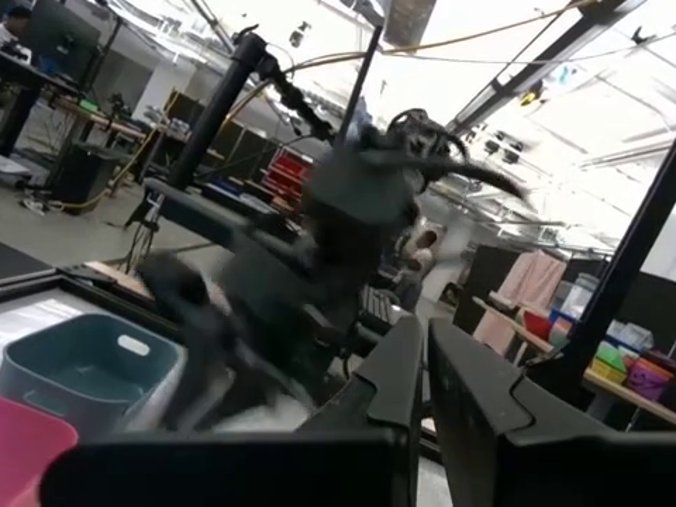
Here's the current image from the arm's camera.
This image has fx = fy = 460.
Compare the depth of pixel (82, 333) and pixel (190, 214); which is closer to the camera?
Pixel (82, 333)
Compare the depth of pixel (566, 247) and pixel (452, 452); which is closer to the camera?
Pixel (452, 452)
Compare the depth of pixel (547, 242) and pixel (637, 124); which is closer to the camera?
Pixel (637, 124)
